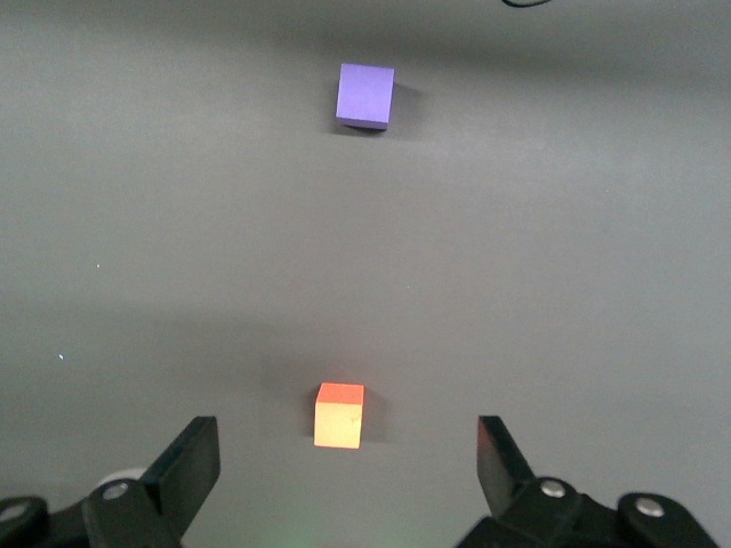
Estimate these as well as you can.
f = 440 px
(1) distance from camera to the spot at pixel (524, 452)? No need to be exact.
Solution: 64 cm
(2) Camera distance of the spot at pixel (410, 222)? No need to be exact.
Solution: 59 cm
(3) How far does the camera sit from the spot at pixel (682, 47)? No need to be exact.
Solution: 54 cm
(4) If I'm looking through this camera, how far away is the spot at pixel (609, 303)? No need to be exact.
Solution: 60 cm
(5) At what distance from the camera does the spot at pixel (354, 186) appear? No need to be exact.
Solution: 58 cm
